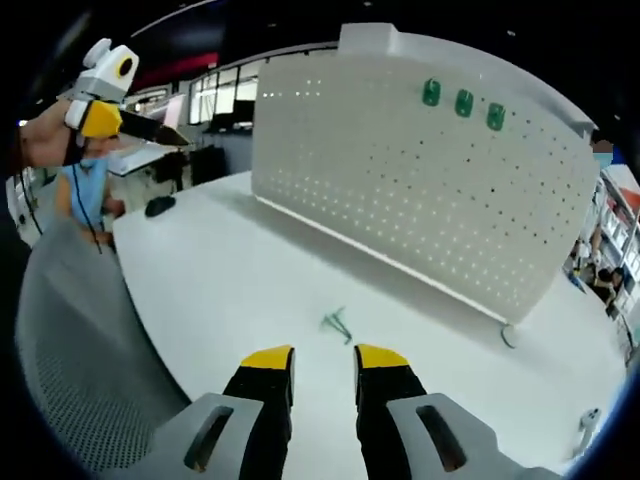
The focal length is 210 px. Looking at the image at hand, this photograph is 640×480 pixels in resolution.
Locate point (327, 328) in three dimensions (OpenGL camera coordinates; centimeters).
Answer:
(0.5, -10.4, -26.0)

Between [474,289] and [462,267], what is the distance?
0.171ft

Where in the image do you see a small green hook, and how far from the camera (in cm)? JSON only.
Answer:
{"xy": [337, 322], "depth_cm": 27.0}

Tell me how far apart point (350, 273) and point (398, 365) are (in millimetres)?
278

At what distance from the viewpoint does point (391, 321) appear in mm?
281

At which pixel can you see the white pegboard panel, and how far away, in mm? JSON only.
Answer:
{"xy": [409, 170], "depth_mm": 302}

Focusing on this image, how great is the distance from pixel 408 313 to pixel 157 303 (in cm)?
37.9

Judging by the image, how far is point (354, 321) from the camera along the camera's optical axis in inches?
10.83

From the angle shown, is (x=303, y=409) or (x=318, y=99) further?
(x=318, y=99)

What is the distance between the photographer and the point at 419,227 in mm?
332

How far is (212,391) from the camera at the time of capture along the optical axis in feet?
0.53

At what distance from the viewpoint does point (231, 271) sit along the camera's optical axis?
31.7cm

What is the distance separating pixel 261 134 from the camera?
1.462 ft

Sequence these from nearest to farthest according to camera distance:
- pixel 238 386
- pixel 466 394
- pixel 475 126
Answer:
pixel 238 386, pixel 466 394, pixel 475 126

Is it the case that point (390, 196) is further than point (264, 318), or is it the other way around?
point (390, 196)

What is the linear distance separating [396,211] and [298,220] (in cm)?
22.7

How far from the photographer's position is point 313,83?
31.7 cm

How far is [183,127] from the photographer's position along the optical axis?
3.66 meters

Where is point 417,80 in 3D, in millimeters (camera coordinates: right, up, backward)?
(142, 254, -223)
